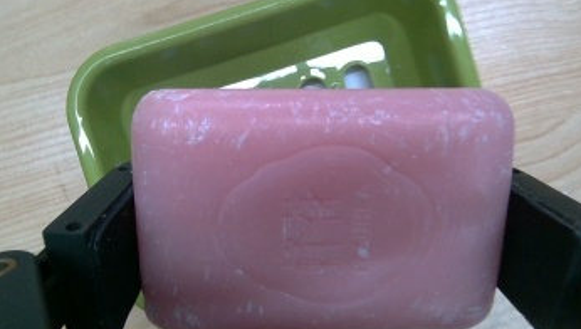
**Question:** Tell me the distance from the viewpoint to the spot at (x=244, y=99). Round it.
**Answer:** In camera coordinates, the spot at (x=244, y=99) has a depth of 7cm.

**Question:** Tell me the distance from the viewpoint to the green soap dish at (x=172, y=71). Round it.
**Answer:** In camera coordinates, the green soap dish at (x=172, y=71) has a depth of 13cm.

**Question:** Tell me the distance from the viewpoint to the spot at (x=22, y=192). Round it.
**Answer:** In camera coordinates, the spot at (x=22, y=192) has a depth of 15cm.

**Question:** Tell me the distance from the viewpoint to the spot at (x=251, y=113). Round it.
**Answer:** In camera coordinates, the spot at (x=251, y=113) has a depth of 7cm.

**Question:** Tell me the distance from the viewpoint to the spot at (x=145, y=224). Round it.
**Answer:** In camera coordinates, the spot at (x=145, y=224) has a depth of 7cm.

